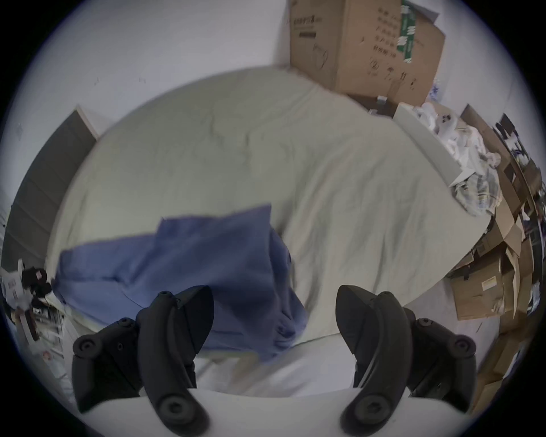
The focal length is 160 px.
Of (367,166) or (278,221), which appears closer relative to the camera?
(278,221)

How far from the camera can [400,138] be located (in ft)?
0.993

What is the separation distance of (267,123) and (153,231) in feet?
1.034

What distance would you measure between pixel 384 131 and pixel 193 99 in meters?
0.653

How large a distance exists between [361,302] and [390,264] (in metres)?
0.130

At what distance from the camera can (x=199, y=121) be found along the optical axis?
0.356 meters

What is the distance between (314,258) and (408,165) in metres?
0.304

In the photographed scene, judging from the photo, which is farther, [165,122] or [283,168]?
[165,122]

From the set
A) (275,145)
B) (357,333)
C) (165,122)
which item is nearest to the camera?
(357,333)

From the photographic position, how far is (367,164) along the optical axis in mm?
256

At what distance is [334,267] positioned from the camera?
0.593 feet

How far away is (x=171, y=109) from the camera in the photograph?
0.450 metres

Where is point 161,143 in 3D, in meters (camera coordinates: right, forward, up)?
(-0.296, 0.332, 0.199)

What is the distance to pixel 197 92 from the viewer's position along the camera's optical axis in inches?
20.14

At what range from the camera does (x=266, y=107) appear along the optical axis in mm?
359

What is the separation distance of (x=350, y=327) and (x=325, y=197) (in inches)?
6.88

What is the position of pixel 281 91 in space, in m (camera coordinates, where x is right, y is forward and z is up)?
(0.027, 0.420, 0.415)

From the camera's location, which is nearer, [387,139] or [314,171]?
[314,171]

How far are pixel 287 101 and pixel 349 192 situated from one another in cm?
33.5

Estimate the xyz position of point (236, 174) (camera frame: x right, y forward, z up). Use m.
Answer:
(-0.061, 0.255, 0.074)

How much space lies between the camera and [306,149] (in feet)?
0.898

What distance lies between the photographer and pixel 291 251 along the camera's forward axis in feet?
0.635

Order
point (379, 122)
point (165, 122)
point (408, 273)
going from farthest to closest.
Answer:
point (165, 122), point (379, 122), point (408, 273)
